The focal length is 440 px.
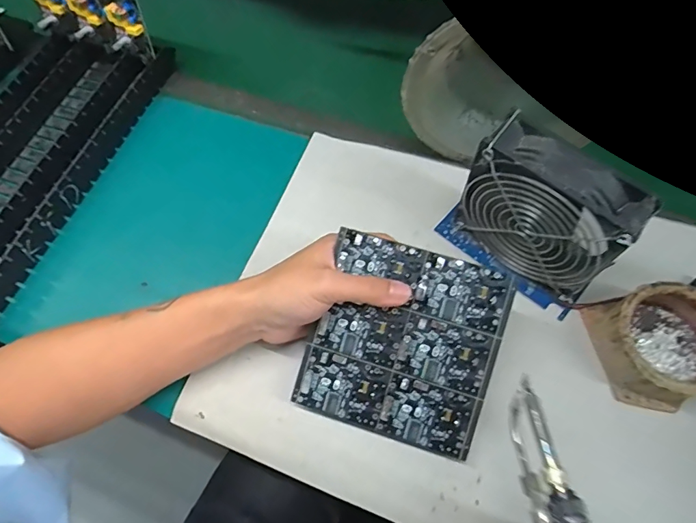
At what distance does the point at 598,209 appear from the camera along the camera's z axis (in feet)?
0.92

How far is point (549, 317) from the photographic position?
0.38m

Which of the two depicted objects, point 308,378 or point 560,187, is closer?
point 560,187

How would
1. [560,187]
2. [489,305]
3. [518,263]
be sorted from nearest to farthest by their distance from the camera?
[560,187] → [489,305] → [518,263]

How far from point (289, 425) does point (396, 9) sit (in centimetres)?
49.8

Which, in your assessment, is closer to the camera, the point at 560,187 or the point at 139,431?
the point at 560,187

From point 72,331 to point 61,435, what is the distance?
0.08m

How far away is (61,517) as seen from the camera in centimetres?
32.1

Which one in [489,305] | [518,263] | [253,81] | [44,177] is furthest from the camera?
[253,81]

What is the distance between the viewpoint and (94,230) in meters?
0.43

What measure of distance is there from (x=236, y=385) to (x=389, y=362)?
0.13 m

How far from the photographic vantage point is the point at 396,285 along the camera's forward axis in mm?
318

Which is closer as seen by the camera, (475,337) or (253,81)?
(475,337)

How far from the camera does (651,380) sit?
0.32 m

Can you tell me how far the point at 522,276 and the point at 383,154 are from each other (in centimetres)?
18.7

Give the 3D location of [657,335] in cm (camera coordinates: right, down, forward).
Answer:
(25.2, 6.0, 35.6)

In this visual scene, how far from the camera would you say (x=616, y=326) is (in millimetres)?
334

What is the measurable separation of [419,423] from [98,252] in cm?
33.9

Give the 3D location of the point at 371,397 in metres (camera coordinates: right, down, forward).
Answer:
(0.018, 0.103, 0.332)

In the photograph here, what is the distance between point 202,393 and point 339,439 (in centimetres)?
12.0

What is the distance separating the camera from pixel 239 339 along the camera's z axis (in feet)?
1.12

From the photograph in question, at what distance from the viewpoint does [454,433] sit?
32.2 cm

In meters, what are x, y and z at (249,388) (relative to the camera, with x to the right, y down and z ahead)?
(-0.082, 0.105, 0.362)
